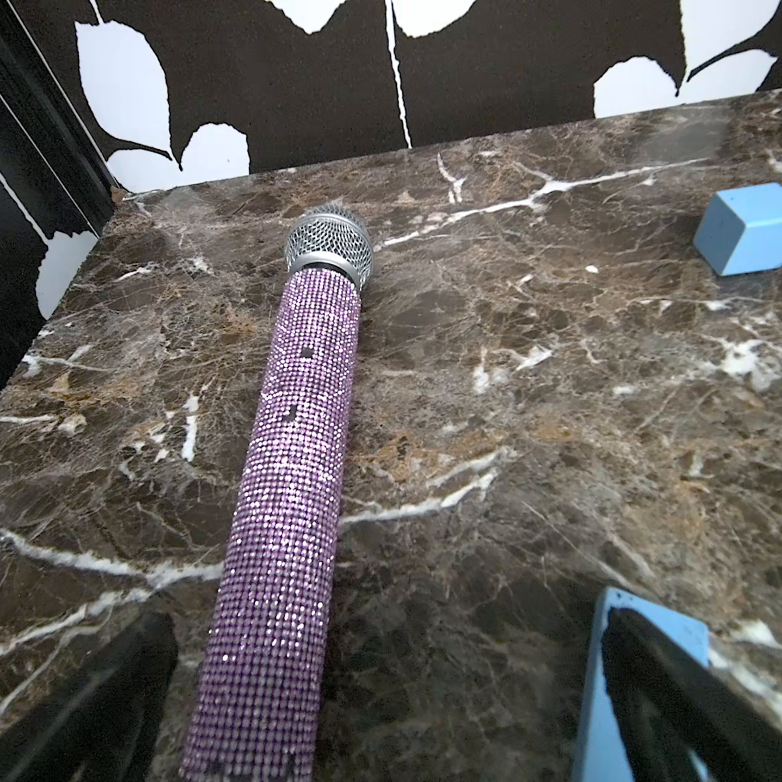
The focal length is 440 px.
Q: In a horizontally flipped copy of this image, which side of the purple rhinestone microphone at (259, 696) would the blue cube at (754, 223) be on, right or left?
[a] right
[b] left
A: [b] left
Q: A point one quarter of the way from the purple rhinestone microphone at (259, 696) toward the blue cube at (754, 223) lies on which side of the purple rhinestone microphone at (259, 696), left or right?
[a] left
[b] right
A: [b] right
